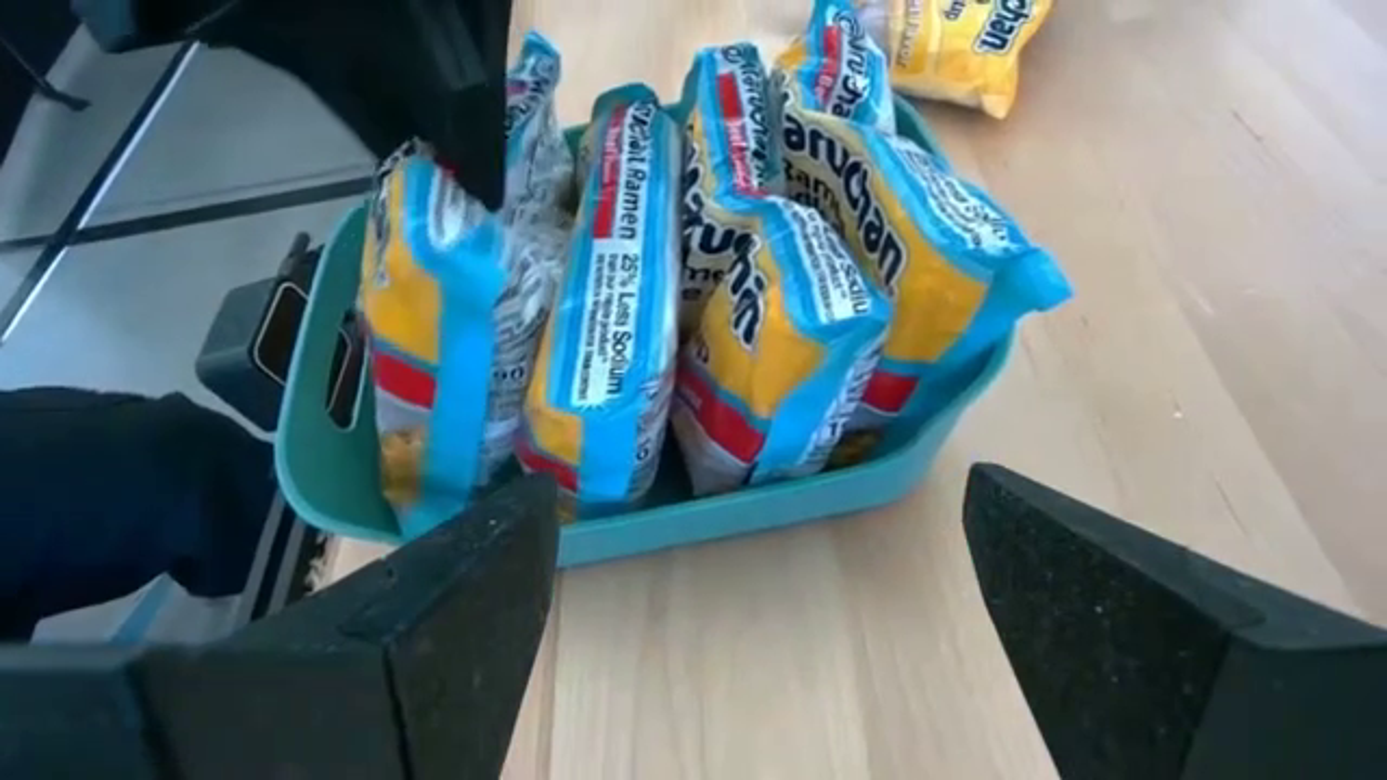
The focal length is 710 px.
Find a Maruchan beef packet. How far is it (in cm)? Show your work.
Pixel: (603, 367)
Endpoints: (559, 291), (674, 312)
Size in pixels = √((674 - 559)² + (312 - 291)²) = 117 px
Actual size ≈ 3.0 cm
Distance = focal length × actual size / size in pixels = 710 × 3.0 / 117 = 18.2 cm
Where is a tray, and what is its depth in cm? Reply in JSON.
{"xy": [326, 453], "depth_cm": 20.7}
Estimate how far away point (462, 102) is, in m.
0.191
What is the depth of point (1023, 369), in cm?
26.0
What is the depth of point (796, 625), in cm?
22.3
